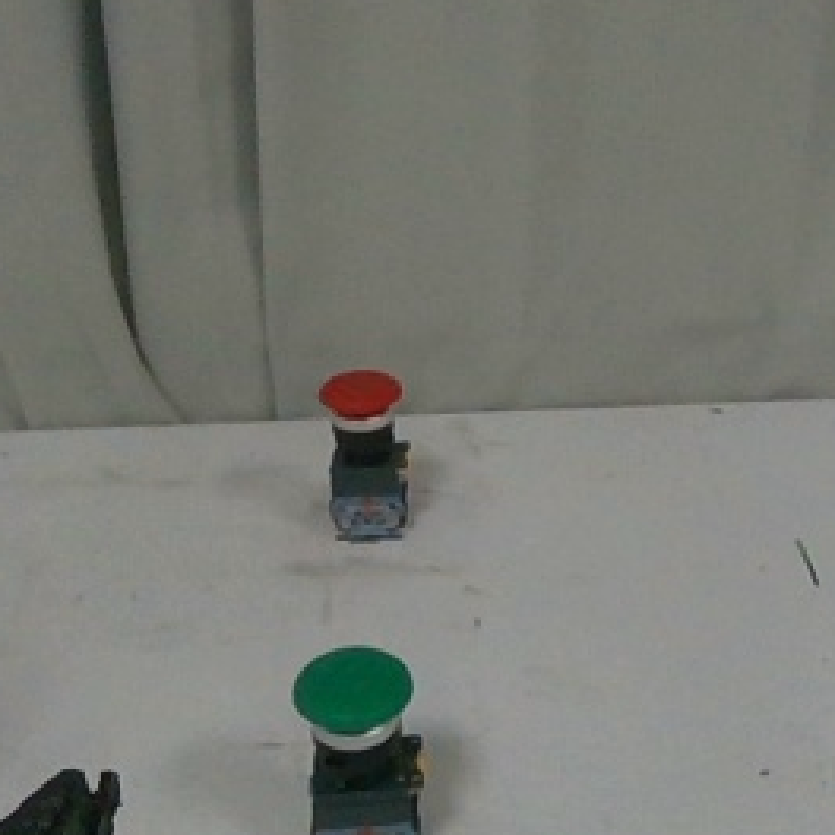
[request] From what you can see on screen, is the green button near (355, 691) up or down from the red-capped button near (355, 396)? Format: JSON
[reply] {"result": "down"}
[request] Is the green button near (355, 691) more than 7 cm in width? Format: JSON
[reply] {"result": false}
